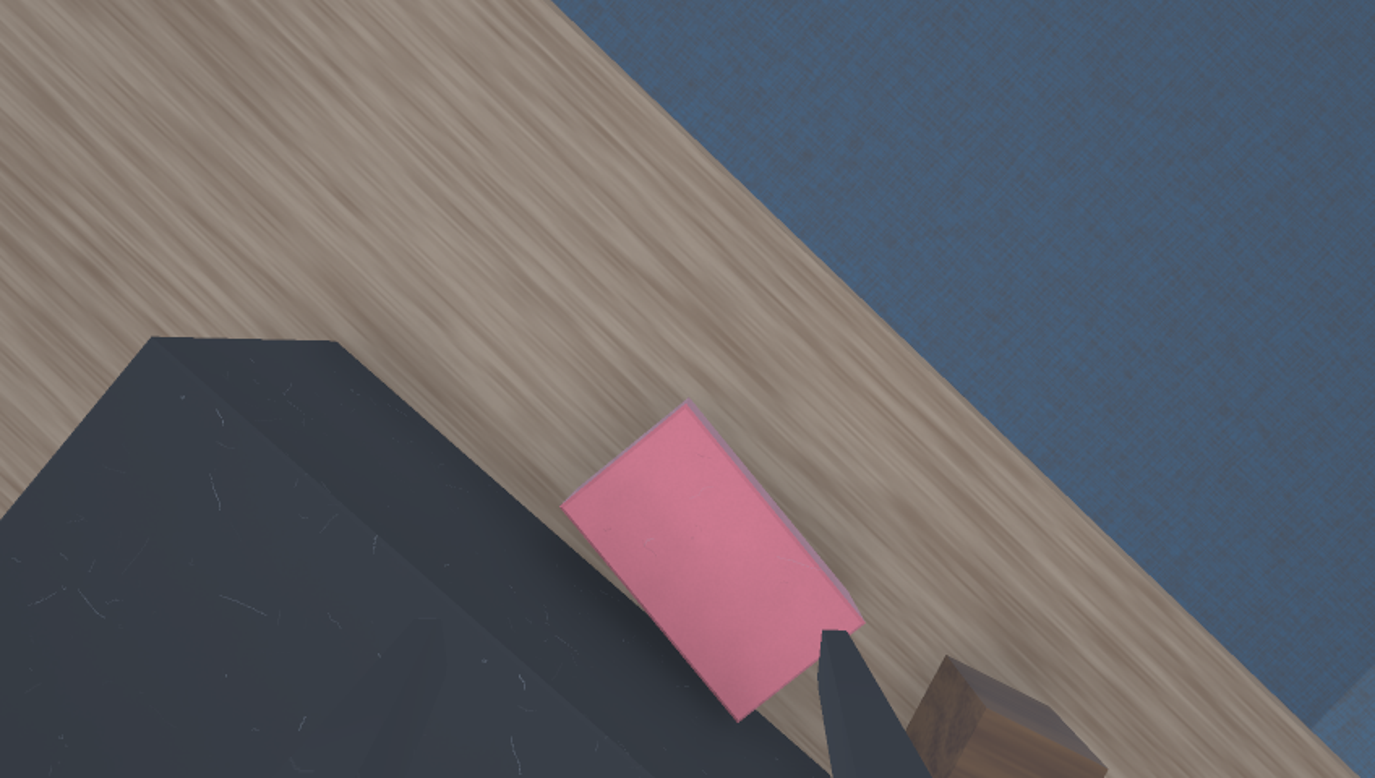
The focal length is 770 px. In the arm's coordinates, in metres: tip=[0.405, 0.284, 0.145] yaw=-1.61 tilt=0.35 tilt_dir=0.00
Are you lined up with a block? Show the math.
Block: at (712, 559)
Going straight down, the gripper lands at: (664, 526)
Offset right in the picture ≈ 0.013 m
Offset up in the picture ≈ -0.008 m
Picture right, in the arm's axes = (cos(yaw), sin(yaw)) = (cos(-1.61), sin(-1.61)) = (-0.039, -0.999)
Picture up, in the arm's axes = (-sin(yaw), cos(yaw)) = (0.999, -0.039)
Move = offset right × picture right + offset up × picture up = 0.013 × (-0.039, -0.999) + (-0.008) × (0.999, -0.039) = (-0.008, -0.013) m
Goal = tip + move = (0.405, 0.284) + (-0.008, -0.013) = (0.397, 0.271) m
Length of the move = √((-0.008)² + (-0.013)²) = 0.015 m
Lined up (within 0.02 m)? 0.015 < 0.02, so yes
